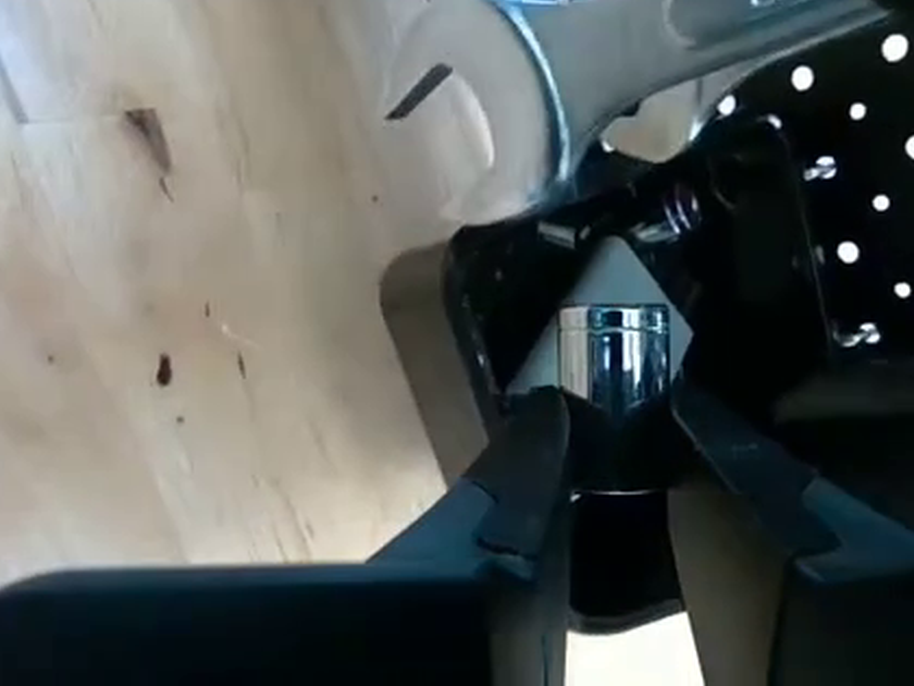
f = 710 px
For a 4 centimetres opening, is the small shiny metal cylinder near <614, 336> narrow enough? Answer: yes
